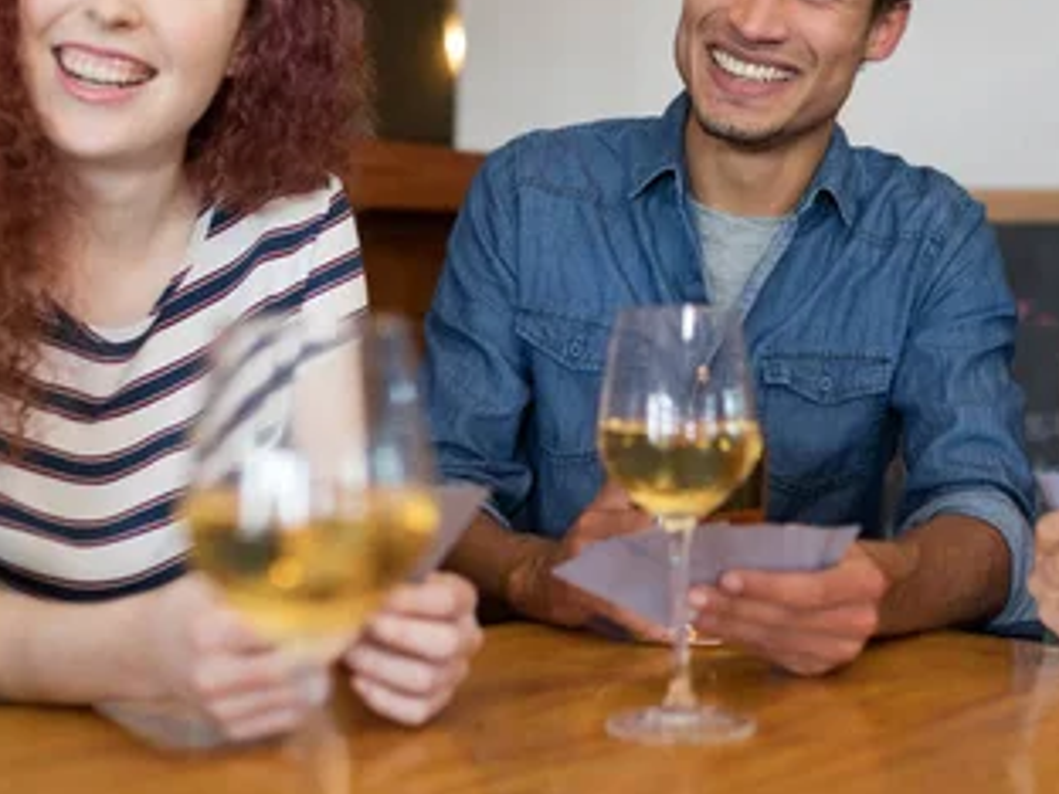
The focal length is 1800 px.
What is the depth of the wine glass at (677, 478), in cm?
100.1
